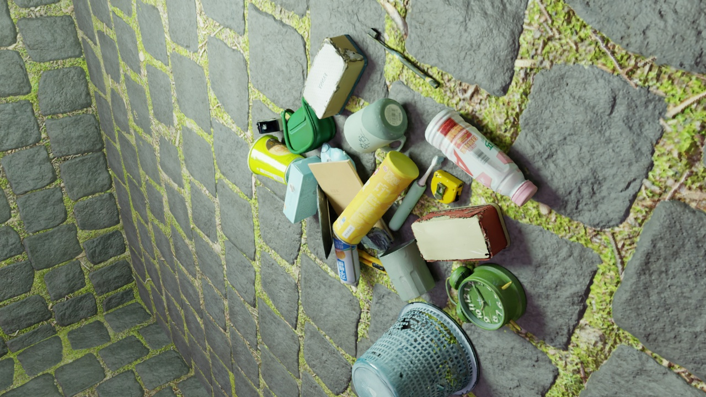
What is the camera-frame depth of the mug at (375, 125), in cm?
97.0
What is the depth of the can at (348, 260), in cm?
119.5
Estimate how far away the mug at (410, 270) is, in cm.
106.1
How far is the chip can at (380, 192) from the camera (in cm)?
101.1
